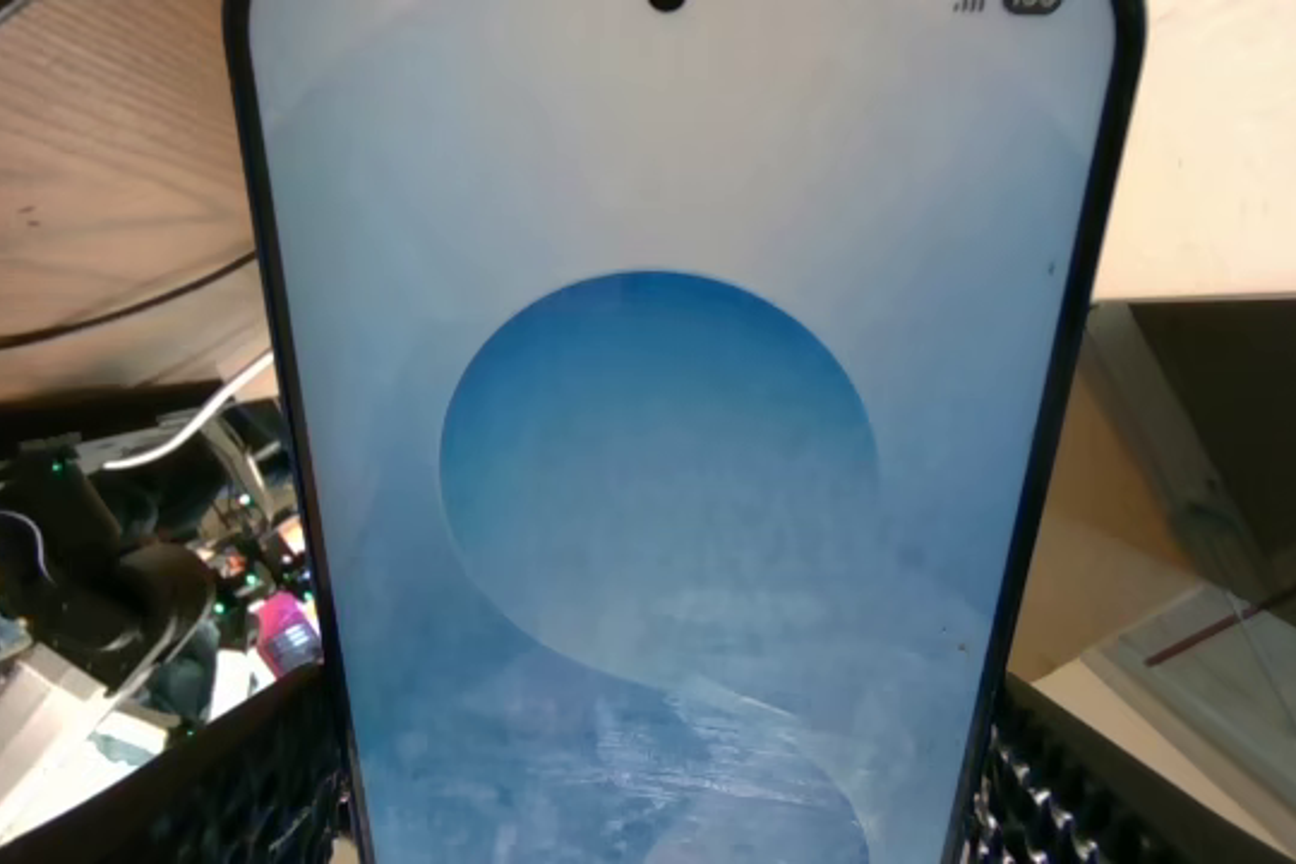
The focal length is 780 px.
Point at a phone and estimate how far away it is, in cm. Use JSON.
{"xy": [682, 238], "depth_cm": 6.7}
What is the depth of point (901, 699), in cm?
8.5
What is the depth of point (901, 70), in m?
0.062
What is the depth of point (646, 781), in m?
0.090
